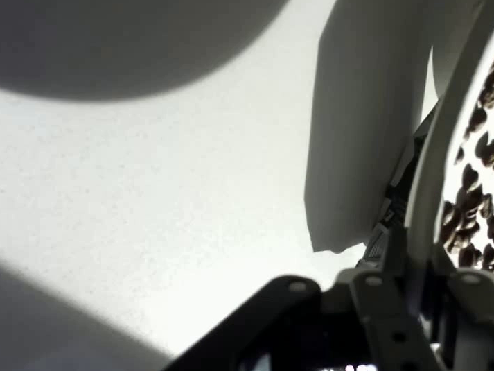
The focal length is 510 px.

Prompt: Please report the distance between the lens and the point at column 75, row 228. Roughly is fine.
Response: about 18 cm

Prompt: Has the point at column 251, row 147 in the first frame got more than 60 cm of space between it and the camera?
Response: no

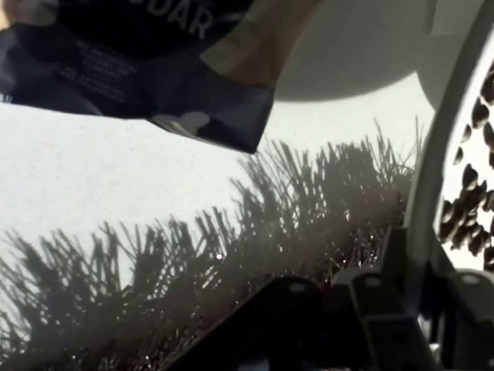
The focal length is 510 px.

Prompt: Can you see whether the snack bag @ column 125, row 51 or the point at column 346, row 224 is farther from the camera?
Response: the point at column 346, row 224

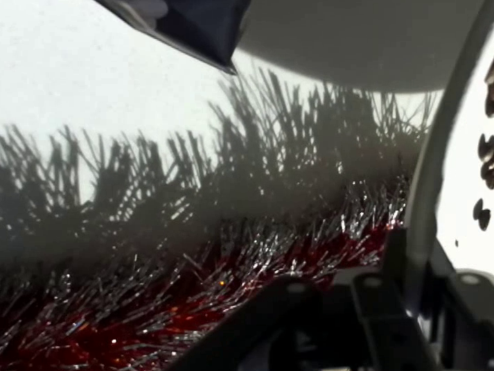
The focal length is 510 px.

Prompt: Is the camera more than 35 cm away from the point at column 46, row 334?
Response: no

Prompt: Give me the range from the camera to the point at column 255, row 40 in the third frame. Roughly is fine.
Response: about 23 cm

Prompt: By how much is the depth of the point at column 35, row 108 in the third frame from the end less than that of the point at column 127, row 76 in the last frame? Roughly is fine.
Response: 6 cm

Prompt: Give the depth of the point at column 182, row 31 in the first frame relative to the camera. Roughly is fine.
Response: about 19 cm

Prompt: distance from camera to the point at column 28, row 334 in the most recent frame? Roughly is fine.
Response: about 25 cm

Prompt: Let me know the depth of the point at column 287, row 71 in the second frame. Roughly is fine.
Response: about 24 cm

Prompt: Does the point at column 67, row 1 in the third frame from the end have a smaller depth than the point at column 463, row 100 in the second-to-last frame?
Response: no

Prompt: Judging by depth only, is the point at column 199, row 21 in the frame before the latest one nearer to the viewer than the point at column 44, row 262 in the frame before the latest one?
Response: yes

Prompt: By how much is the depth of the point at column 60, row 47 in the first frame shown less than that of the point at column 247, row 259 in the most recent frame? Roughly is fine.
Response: 11 cm

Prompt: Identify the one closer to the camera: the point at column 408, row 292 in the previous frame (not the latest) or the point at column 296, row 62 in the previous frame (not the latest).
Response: the point at column 408, row 292 in the previous frame (not the latest)

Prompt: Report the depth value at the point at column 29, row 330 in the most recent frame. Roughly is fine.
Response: about 25 cm

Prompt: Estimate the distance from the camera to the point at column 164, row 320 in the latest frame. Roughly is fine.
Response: about 25 cm

